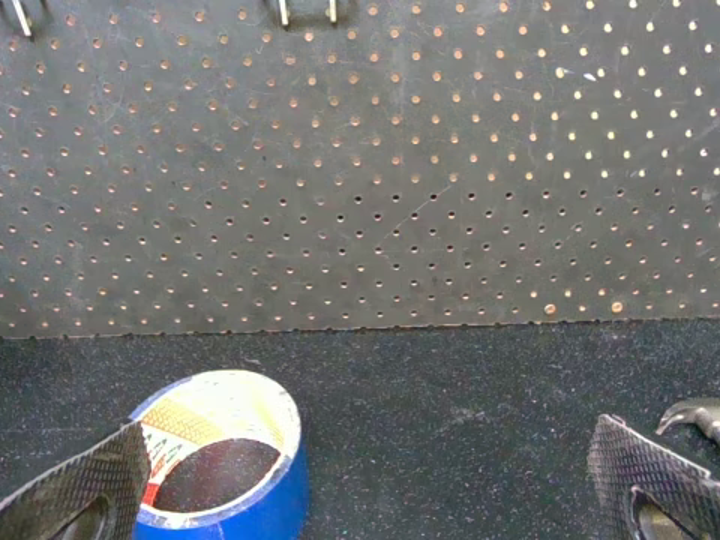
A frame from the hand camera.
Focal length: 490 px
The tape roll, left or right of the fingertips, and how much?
left 8.7 cm
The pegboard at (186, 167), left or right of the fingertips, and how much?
left 12.9 cm
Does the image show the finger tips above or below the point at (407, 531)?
above
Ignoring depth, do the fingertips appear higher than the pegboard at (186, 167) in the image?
no
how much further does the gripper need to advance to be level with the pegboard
around 25.1 cm
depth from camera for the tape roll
around 28.4 cm
